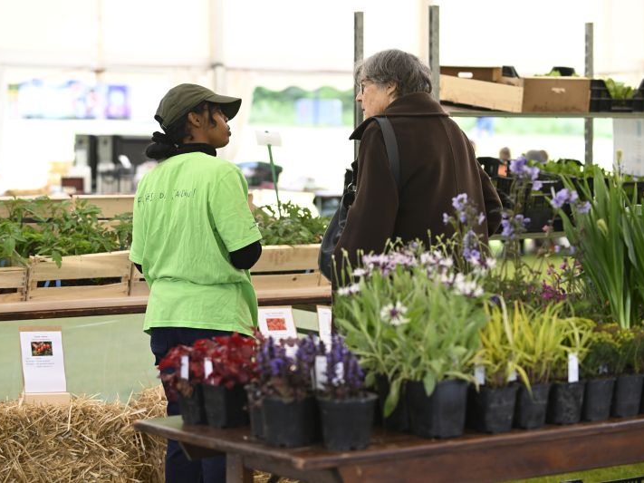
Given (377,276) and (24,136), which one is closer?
(377,276)

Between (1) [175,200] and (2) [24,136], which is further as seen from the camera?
(2) [24,136]

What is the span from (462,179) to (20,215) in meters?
3.52

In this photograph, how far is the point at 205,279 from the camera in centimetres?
526

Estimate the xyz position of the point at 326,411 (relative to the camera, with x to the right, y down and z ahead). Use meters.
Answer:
(0.01, 0.30, 3.40)

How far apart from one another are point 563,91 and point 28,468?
3971mm

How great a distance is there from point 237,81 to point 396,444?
51.1 feet

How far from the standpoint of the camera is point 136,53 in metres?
18.6

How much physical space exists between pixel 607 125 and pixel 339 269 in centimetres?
3463

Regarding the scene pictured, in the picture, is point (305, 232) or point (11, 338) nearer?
point (11, 338)

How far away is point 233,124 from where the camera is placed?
1976 cm

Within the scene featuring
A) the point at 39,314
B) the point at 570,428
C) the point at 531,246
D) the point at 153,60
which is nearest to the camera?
the point at 570,428

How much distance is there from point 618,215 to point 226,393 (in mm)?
1192

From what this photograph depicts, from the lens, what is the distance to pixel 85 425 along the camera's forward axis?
270 inches

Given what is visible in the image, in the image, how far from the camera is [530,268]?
4358 millimetres

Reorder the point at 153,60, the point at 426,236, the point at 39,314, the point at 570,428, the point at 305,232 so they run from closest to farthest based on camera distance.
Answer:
1. the point at 570,428
2. the point at 426,236
3. the point at 39,314
4. the point at 305,232
5. the point at 153,60

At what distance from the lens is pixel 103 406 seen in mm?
7033

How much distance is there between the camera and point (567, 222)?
451 cm

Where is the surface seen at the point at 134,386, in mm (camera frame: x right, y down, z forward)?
(-715, 553, 7406)

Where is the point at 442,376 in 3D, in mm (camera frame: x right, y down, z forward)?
(220, 246, 3543)

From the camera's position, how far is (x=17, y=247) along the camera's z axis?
7451mm

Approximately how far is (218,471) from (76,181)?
13.8 metres

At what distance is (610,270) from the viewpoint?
4.54 meters
